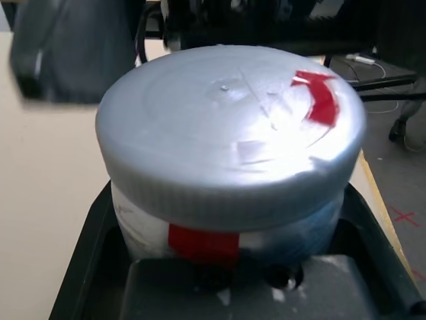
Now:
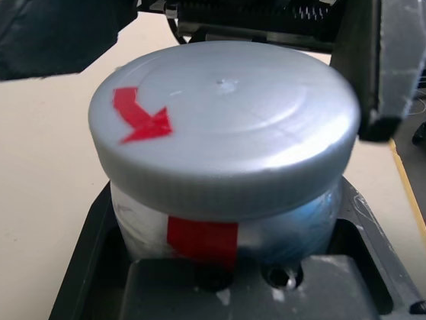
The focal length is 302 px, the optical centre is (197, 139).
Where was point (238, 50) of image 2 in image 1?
moved
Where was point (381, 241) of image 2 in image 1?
on the gripper
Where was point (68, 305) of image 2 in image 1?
on the gripper
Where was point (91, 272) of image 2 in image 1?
on the gripper
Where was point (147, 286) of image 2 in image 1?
on the gripper
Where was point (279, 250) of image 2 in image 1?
on the gripper
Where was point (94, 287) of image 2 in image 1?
on the gripper
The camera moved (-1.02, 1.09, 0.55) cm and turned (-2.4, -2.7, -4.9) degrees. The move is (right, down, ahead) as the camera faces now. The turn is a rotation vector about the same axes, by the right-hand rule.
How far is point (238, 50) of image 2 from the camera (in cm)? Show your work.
In image 1: it moved, so can't triangulate
Estimated depth ≈ 8.4 cm
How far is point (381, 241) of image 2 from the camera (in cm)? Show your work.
In image 1: it moves with the camera, so can't triangulate
Estimated depth ≈ 7.0 cm
